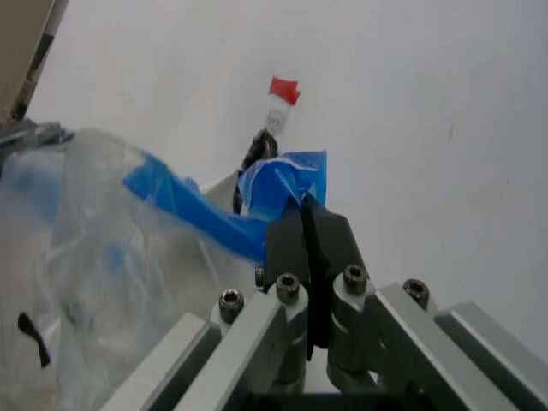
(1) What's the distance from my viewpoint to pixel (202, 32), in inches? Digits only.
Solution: 23.1
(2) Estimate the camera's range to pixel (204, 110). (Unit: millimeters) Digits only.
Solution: 542
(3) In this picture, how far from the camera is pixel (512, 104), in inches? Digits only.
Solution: 13.6
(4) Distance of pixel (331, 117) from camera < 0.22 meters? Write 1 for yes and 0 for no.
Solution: 0
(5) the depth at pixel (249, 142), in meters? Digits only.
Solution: 0.487
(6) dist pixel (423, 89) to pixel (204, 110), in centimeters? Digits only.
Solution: 38.0
